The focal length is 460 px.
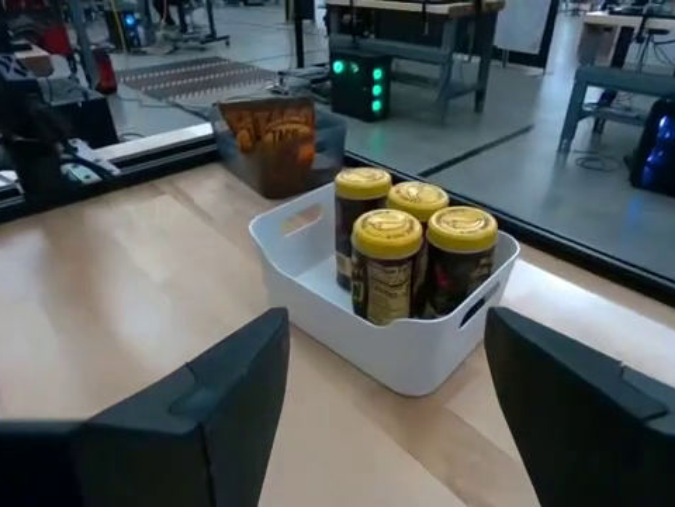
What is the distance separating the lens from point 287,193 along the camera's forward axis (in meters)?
0.627

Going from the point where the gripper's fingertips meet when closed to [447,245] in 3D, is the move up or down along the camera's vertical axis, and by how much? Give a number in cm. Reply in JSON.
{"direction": "up", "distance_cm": 2.4}

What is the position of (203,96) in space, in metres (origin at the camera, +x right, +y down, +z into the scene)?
(-1.105, -1.294, 3.794)

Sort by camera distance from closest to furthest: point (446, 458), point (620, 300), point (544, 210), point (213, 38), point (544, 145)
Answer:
point (446, 458) < point (620, 300) < point (544, 210) < point (544, 145) < point (213, 38)

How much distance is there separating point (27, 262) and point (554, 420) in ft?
1.837

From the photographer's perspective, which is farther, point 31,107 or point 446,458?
point 31,107

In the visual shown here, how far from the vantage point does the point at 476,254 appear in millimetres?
313

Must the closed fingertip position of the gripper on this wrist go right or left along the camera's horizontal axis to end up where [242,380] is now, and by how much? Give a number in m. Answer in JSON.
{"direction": "left", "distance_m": 0.028}

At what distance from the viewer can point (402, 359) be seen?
0.311 metres

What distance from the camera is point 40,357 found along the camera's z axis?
37.7cm

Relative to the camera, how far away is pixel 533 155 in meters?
3.107

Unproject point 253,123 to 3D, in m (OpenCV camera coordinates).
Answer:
(-0.104, -0.162, 0.571)

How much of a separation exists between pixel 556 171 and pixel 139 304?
2.962 metres

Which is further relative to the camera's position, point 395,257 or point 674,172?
point 674,172

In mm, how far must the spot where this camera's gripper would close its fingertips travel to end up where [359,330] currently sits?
224

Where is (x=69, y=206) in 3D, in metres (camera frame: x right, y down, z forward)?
(-0.352, -0.062, 0.609)

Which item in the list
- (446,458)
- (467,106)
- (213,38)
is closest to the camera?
(446,458)

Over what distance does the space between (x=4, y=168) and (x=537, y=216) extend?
7.599 feet

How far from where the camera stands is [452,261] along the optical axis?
0.319m

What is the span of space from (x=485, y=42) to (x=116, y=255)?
4079mm

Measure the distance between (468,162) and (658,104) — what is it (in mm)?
1099

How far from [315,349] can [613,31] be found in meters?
3.137

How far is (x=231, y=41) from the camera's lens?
210.13 inches

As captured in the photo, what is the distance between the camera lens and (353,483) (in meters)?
0.279

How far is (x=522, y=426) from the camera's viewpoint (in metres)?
0.094

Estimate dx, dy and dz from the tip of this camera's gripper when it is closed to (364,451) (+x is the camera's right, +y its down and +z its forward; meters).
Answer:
(0.004, 0.111, 0.189)

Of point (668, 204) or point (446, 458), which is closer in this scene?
point (446, 458)
